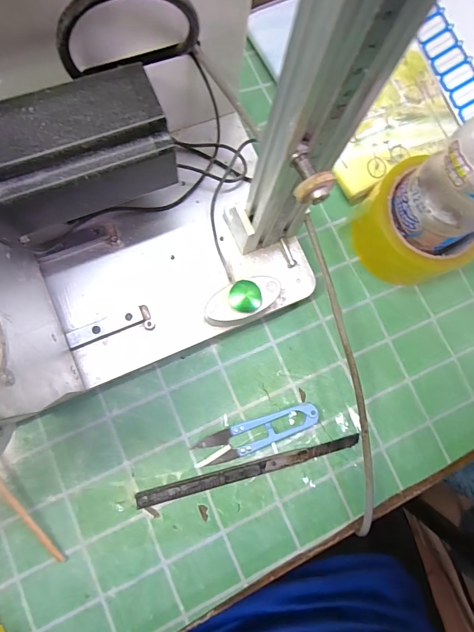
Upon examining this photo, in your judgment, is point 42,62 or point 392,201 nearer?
point 42,62

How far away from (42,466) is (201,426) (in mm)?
122

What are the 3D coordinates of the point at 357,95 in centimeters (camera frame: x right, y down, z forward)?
(4.8, -8.9, 14.3)

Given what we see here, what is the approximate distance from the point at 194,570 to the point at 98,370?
166 millimetres

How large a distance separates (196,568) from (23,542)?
12.7 centimetres

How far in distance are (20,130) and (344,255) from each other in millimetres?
256

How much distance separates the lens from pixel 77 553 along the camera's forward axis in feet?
0.86

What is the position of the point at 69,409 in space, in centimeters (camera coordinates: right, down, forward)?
(-13.1, 7.3, 27.8)

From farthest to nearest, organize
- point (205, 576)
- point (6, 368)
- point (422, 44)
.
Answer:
1. point (422, 44)
2. point (205, 576)
3. point (6, 368)

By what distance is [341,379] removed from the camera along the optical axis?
0.30 m

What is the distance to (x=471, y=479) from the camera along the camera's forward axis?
56.1 cm

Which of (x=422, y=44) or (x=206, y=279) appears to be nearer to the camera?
(x=206, y=279)

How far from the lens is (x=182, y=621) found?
26.1 centimetres

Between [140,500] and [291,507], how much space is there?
0.12 metres

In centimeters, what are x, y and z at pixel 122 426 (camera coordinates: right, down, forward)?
(-8.9, 8.7, 27.9)

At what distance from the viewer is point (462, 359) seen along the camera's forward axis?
1.040 ft

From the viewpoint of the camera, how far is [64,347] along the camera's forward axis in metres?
0.25

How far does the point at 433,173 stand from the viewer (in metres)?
0.24

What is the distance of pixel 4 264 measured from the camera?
0.20 meters

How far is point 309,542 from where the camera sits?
27.9cm

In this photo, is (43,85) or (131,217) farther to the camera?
(131,217)

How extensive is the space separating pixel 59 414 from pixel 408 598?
36.6cm

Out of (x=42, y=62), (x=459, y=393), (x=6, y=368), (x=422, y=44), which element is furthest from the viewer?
(x=422, y=44)
